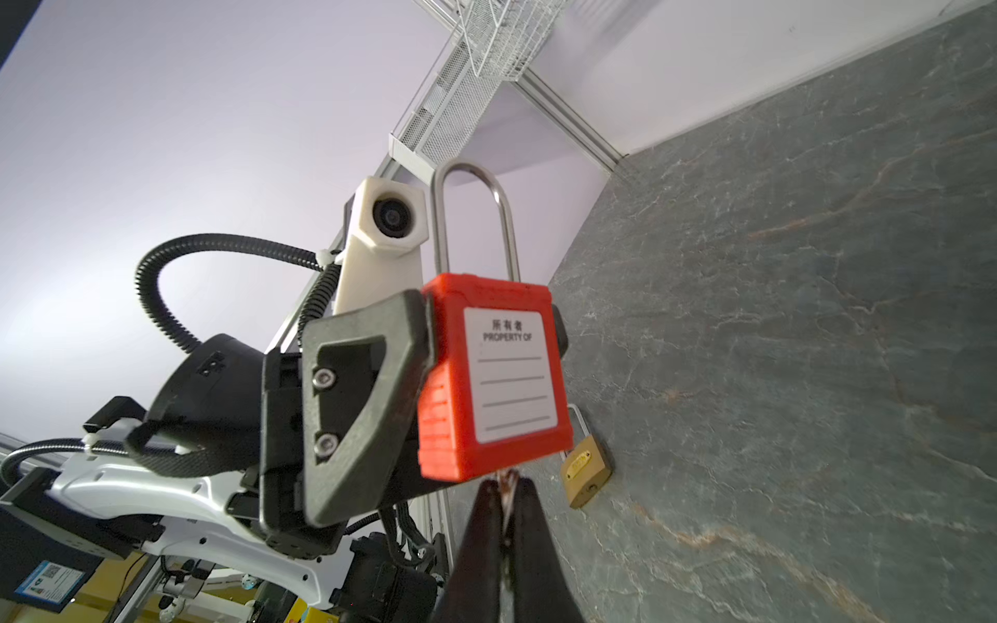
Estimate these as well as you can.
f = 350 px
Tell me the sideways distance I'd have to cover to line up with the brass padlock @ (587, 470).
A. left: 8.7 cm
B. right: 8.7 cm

B. right: 8.7 cm

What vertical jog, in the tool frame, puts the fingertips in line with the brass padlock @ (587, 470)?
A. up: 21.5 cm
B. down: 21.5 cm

B. down: 21.5 cm

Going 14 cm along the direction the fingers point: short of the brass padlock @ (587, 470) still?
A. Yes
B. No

A. Yes

